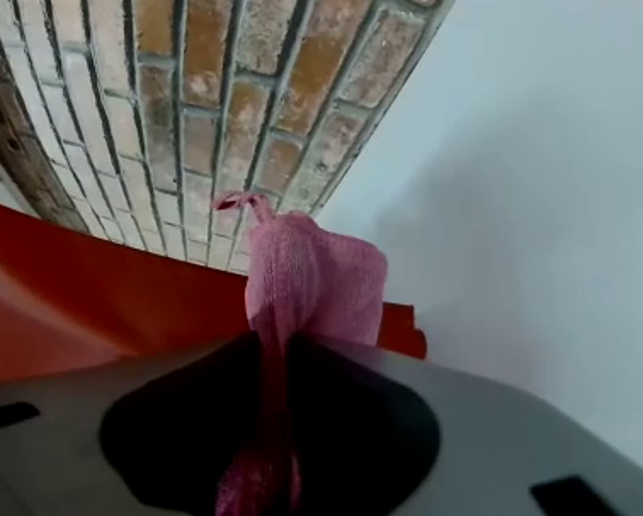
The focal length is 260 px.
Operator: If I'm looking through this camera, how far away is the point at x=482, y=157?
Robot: around 15.6 cm
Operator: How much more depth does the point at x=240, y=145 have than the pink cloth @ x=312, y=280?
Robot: around 20.0 cm
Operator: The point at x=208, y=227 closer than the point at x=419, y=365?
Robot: no
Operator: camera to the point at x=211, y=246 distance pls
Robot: around 58.4 cm
